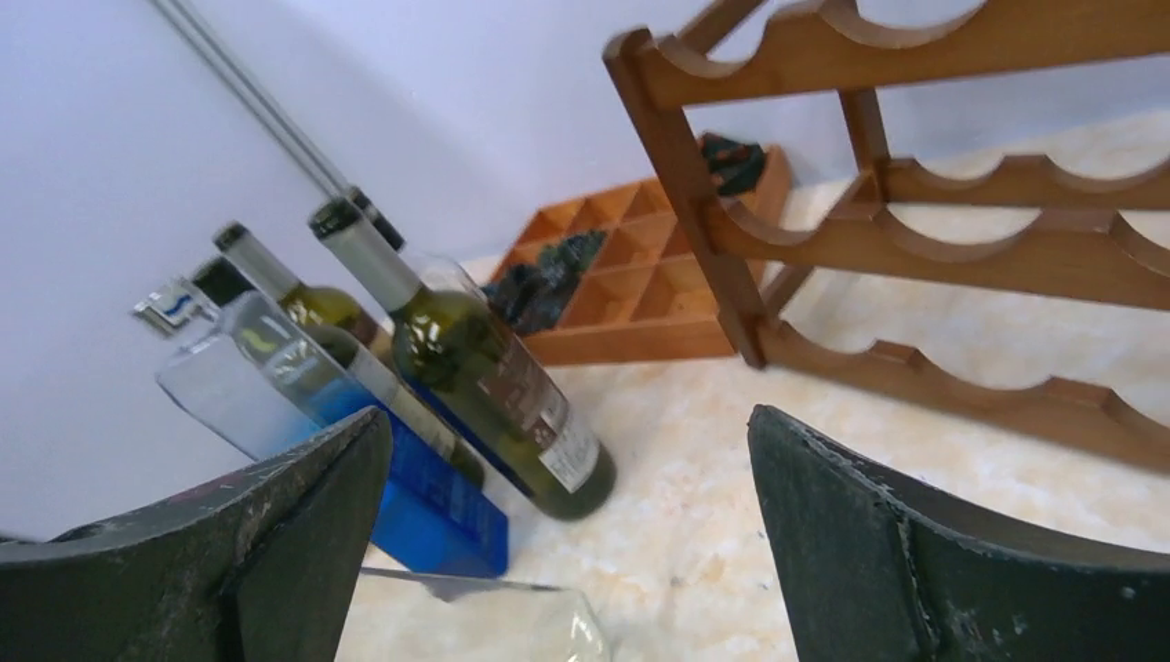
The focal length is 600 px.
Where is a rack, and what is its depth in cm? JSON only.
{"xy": [1078, 255], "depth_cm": 24.5}
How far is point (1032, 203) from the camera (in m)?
0.45
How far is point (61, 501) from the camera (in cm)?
68.2
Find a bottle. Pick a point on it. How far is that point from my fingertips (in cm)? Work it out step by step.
Where the fingertips would meet: at (569, 417), depth: about 14.9 cm
Bottle: at (469, 366), depth: about 37.6 cm
Ahead = object depth - fingertip depth = 37.6 - 14.9 = 22.7 cm
Right of the fingertips: about -6.9 cm
Down from the fingertips: about -0.1 cm
Total distance = sqrt(ahead^2 + right^2 + down^2) = sqrt(22.7^2 + (-6.9)^2 + (-0.1)^2) = 23.7 cm
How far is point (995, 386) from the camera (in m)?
0.38
